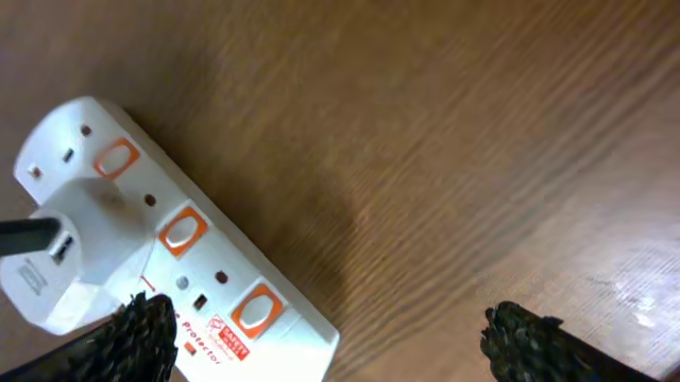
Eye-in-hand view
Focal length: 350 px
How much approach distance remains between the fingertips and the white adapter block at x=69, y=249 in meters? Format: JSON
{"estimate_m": 0.046}
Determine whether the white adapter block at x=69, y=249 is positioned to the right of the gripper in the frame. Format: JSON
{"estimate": false}
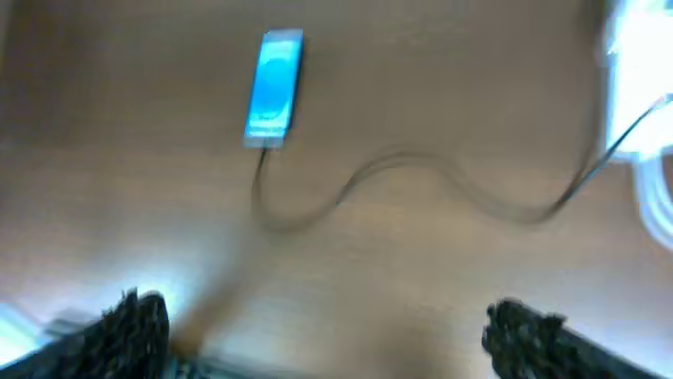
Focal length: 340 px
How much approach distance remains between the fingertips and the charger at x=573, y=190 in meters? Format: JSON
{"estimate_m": 0.285}
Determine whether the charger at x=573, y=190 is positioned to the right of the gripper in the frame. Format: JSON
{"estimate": true}
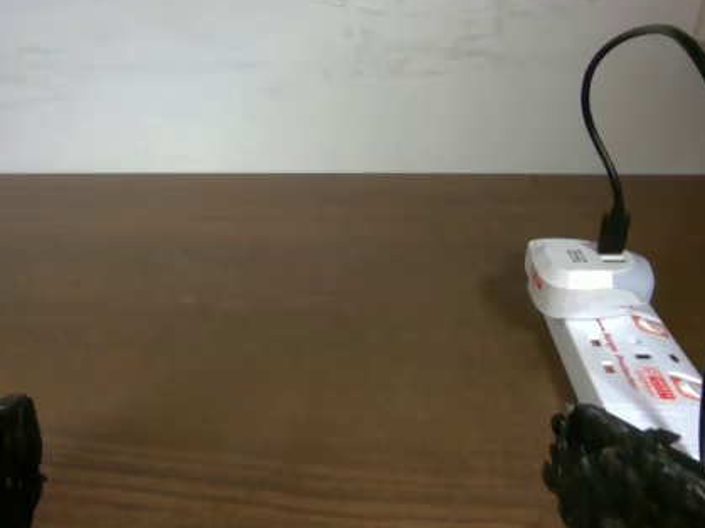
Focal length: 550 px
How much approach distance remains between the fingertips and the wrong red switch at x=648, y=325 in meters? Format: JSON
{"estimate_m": 0.210}
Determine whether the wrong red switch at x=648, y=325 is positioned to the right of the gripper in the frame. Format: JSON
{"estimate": true}
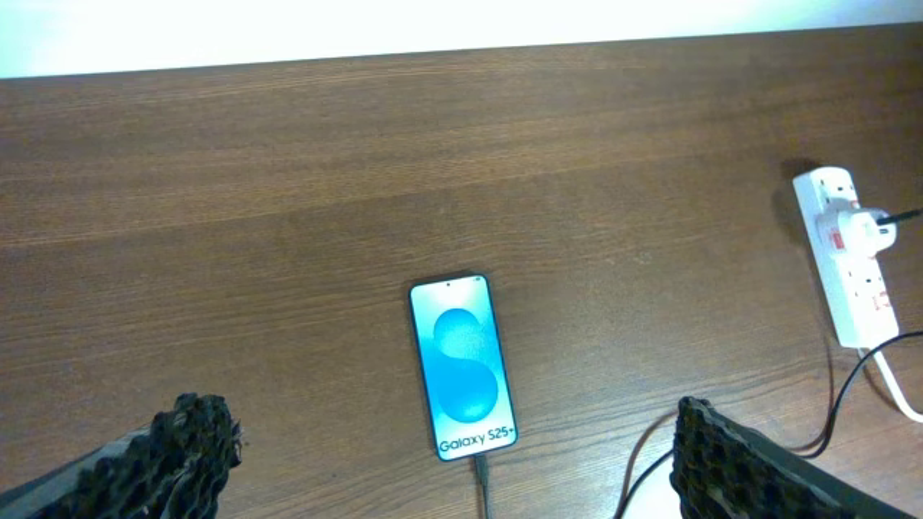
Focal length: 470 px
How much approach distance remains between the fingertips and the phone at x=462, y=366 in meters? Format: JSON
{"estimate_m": 0.268}
